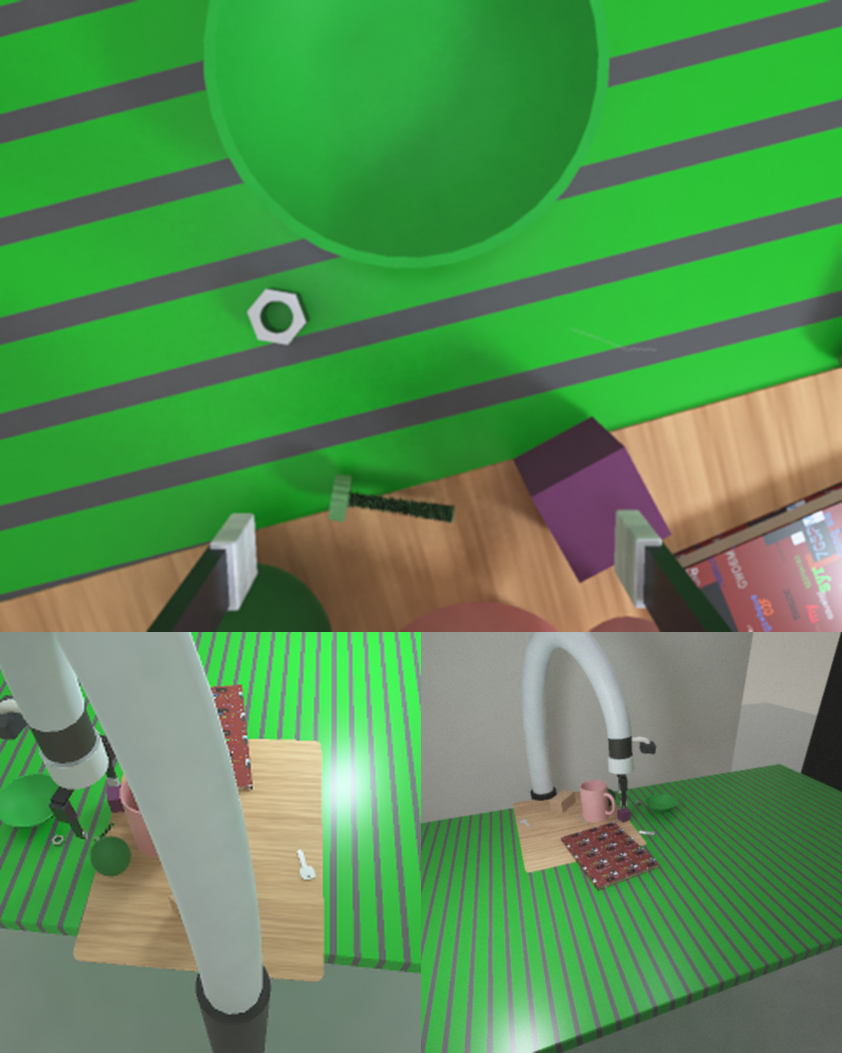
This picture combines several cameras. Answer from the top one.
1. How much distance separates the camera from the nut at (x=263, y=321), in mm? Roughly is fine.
184 millimeters.
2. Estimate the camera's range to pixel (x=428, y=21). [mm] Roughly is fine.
177 millimeters.
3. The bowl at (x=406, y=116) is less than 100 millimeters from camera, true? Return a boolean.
False
